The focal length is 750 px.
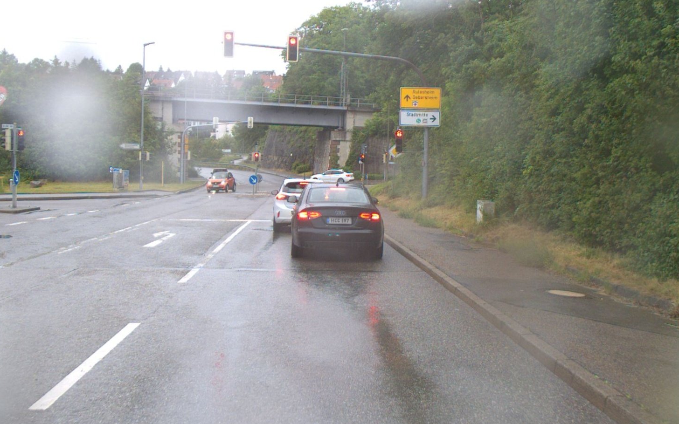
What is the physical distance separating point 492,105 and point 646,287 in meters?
12.4

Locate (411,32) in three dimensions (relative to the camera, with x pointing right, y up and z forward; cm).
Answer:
(395, 936, 4094)

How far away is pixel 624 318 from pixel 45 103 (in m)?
71.0

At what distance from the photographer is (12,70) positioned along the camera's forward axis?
73.1m

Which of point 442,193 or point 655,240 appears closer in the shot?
point 655,240

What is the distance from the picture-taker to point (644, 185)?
12.0 m

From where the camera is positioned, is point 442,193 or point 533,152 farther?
point 442,193

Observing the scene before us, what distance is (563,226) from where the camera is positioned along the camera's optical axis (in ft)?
48.5

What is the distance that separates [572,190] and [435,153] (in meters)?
17.0

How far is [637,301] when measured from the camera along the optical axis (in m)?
9.70

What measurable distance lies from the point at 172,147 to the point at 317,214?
6340 centimetres

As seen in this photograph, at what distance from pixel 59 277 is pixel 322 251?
5.01 meters

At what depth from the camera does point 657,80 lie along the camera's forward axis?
11.6 m

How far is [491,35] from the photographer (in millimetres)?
29103

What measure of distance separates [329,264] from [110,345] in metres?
7.32

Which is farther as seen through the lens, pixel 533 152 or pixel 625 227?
pixel 533 152

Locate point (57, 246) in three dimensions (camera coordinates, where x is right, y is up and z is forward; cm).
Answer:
(-562, -65, 1491)

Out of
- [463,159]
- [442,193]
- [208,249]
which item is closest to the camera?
[208,249]

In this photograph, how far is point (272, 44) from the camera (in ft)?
94.7

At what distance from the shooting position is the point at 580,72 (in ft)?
46.7

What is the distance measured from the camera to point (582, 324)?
7.24 metres

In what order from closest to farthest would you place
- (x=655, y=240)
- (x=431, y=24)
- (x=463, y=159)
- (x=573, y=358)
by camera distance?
1. (x=573, y=358)
2. (x=655, y=240)
3. (x=463, y=159)
4. (x=431, y=24)

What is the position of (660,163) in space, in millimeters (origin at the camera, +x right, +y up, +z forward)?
(5138, 747, 12128)
